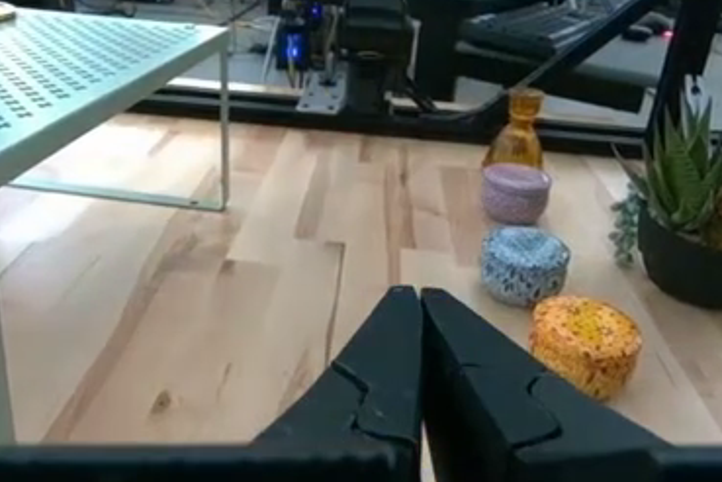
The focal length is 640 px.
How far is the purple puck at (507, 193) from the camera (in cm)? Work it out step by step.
Physical span ≈ 5.8 cm
Edges: (484, 192), (548, 197)
Span in pixels = √((548 − 484)² + (197 − 192)²) = 64 px
Depth = focal length × physical span ÷ span in pixels = 640 × 5.8 ÷ 64 = 58.0 cm
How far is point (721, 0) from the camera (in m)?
0.700
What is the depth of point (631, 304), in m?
0.466
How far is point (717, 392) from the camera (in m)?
0.384
